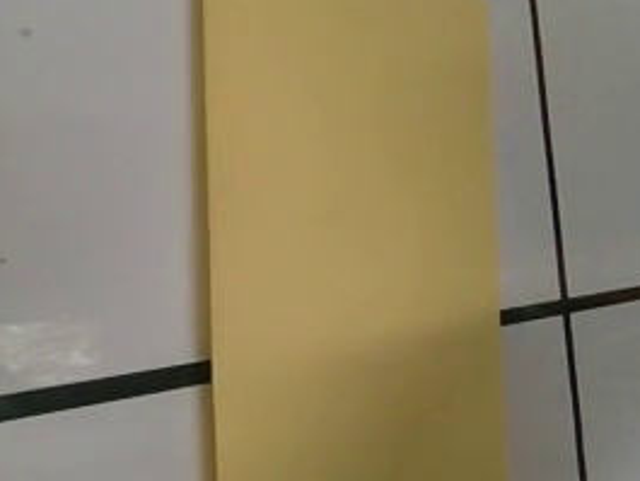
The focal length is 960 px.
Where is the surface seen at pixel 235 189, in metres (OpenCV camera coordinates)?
(-0.016, -0.009, 0.176)

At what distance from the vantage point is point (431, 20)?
0.228 metres

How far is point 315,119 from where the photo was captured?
19.4cm

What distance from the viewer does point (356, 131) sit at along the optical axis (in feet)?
0.668

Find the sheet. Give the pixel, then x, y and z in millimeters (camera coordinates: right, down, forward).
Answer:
(363,366), at (8, 26, 198)

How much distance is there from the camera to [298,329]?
185 mm

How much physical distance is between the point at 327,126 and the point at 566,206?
94 mm

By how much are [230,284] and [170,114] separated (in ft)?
0.105

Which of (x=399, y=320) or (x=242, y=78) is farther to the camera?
(x=399, y=320)

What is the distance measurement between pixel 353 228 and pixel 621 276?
0.378ft

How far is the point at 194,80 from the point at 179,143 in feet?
0.041

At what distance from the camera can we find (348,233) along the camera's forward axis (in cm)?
19.9

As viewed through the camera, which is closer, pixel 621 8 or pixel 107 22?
pixel 107 22

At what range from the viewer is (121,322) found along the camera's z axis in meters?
0.154

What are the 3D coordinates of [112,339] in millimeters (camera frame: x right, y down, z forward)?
(-34, 16, 153)

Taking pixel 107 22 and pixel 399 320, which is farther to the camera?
pixel 399 320

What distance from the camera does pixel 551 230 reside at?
0.258 metres

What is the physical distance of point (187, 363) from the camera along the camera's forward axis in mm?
164
